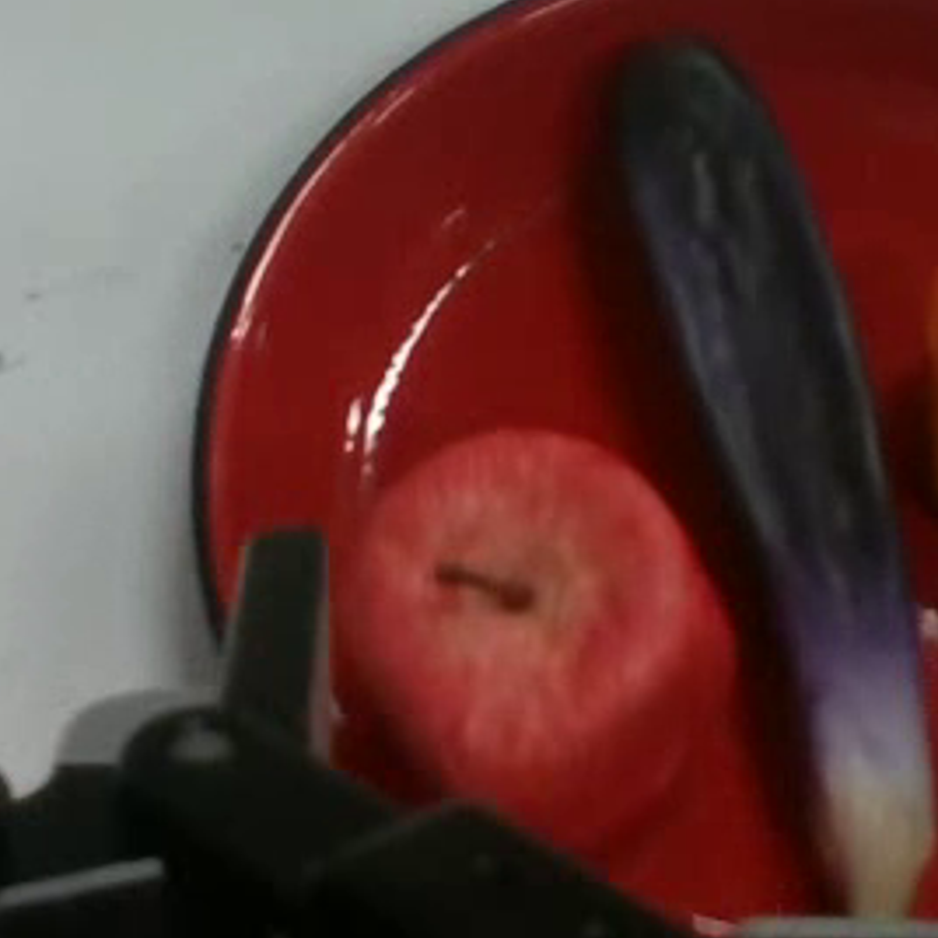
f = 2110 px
[request] Would a right-to-left scan of this photo reach the red apple @ (530, 614) before the eggplant @ (740, 264)?
[reply] no
[request] From the camera's view, which of right or left makes the statement 'the red apple @ (530, 614) lies to the ___ of the eggplant @ (740, 264)' true?
[reply] left
